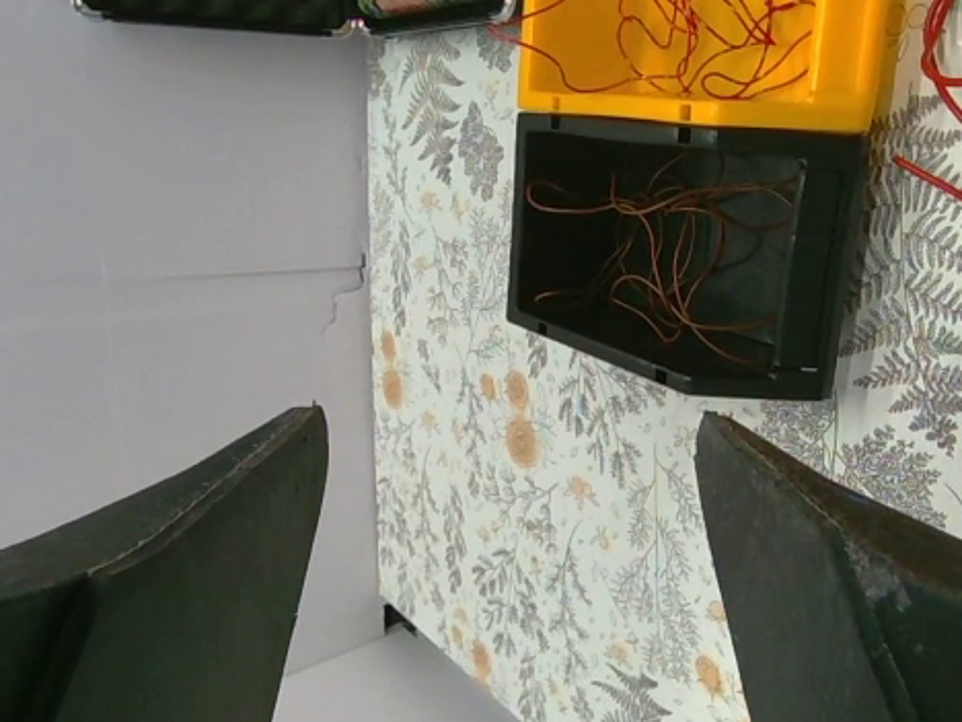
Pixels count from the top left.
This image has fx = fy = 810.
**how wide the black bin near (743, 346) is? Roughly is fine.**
Looks like 12 cm.

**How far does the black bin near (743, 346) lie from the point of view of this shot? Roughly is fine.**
41 cm or so.

